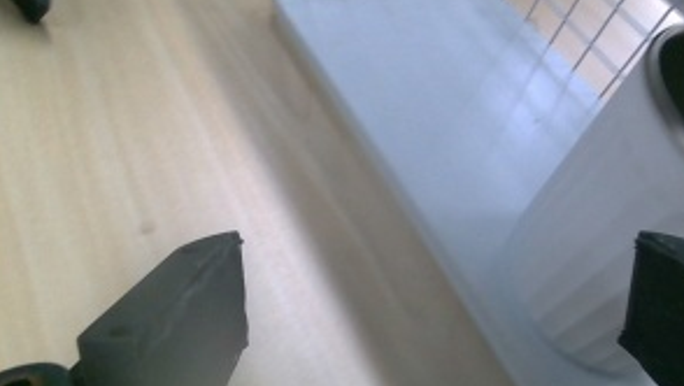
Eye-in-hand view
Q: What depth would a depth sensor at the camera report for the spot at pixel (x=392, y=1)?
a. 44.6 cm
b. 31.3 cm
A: b
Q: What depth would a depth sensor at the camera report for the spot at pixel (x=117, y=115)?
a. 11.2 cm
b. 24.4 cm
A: b
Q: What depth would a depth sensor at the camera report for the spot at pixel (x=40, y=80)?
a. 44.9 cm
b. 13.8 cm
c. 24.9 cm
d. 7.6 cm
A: c
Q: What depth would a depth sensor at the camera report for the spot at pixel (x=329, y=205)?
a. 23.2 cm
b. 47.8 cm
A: a
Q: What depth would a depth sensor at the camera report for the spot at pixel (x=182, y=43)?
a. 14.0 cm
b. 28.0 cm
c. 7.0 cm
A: b
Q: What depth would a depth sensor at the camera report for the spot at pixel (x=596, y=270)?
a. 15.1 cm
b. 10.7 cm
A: a
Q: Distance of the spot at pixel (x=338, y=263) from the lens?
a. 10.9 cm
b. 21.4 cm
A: b
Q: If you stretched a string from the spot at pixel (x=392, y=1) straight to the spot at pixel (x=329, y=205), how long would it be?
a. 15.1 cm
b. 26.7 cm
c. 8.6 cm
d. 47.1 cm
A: a
